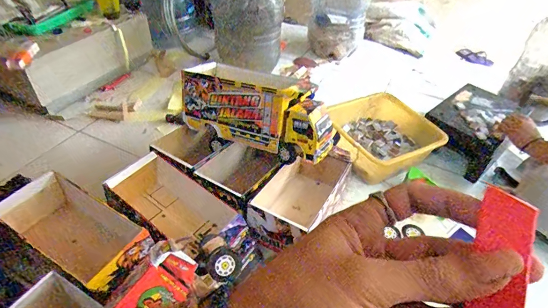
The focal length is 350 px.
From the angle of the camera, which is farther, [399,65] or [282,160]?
[399,65]

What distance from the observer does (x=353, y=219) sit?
0.201 metres

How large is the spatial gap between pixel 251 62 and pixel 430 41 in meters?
0.869

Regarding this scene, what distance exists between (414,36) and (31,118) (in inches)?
58.11

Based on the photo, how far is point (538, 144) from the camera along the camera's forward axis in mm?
830

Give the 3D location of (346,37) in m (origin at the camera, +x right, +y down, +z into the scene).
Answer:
(0.287, -0.463, 1.372)

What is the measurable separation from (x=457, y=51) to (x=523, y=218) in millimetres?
1765

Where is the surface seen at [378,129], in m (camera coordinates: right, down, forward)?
(0.309, -0.071, 1.023)

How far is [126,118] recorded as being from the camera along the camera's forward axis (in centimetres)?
117.4

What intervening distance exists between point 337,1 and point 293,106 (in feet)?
2.678

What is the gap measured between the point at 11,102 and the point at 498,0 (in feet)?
8.927

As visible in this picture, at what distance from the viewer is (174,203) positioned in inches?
30.60

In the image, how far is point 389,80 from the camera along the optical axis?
1351 millimetres

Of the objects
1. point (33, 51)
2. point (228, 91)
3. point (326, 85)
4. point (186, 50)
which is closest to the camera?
point (228, 91)

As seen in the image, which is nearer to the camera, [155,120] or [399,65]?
[155,120]

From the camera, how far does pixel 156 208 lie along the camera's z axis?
2.483ft

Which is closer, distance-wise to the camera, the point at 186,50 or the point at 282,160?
the point at 282,160

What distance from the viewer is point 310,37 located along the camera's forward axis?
1.426 metres

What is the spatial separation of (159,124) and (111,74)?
1.087 feet

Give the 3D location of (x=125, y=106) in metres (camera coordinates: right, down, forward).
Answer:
(-0.509, -0.165, 1.189)

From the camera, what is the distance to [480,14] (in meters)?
2.178

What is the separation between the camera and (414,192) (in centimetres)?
19.9

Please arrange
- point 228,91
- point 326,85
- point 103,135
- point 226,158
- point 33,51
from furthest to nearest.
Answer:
point 326,85, point 103,135, point 33,51, point 226,158, point 228,91
